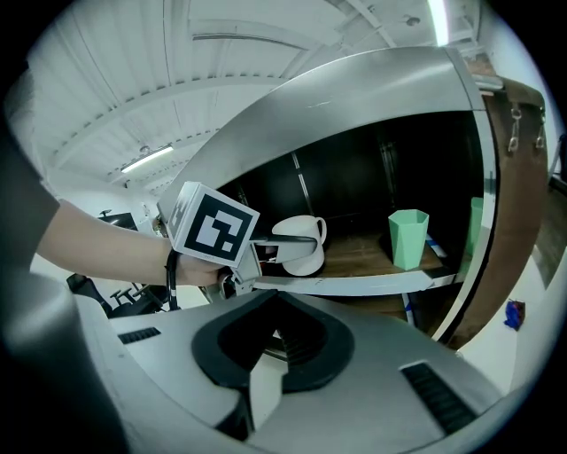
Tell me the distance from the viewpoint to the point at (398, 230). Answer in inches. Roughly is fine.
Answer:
7 inches
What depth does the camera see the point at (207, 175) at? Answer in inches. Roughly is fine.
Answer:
8 inches
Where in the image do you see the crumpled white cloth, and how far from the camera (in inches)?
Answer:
Can't see any crumpled white cloth
